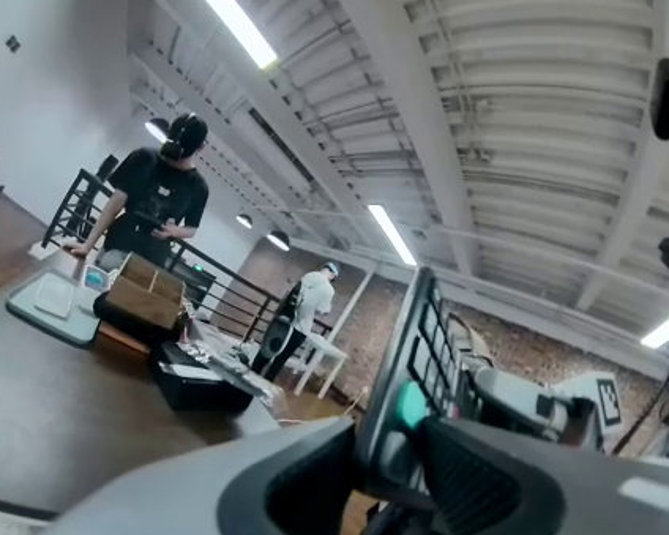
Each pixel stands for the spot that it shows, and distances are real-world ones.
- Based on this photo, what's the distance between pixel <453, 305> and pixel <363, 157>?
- roughly 8.4 feet
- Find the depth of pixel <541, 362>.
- roughly 7.4 feet
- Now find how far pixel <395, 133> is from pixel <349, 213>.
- roughly 5.5 feet
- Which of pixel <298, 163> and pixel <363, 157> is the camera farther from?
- pixel <298, 163>
